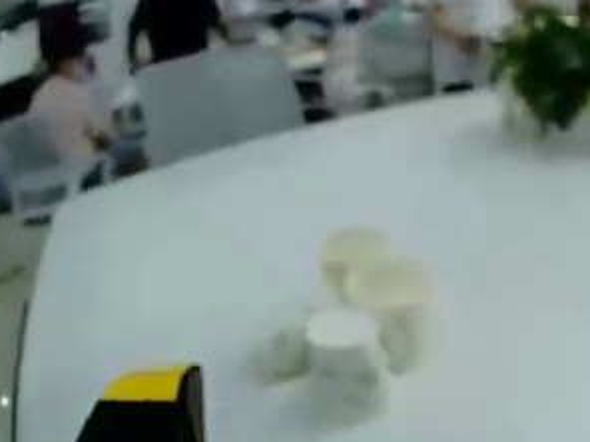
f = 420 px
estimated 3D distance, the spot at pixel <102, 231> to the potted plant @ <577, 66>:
93.1 cm
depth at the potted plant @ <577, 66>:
60.3 cm
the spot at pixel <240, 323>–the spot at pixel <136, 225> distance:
38.5 cm
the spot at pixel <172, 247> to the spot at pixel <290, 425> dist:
39.1 cm
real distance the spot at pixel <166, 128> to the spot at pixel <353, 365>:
94.1 cm
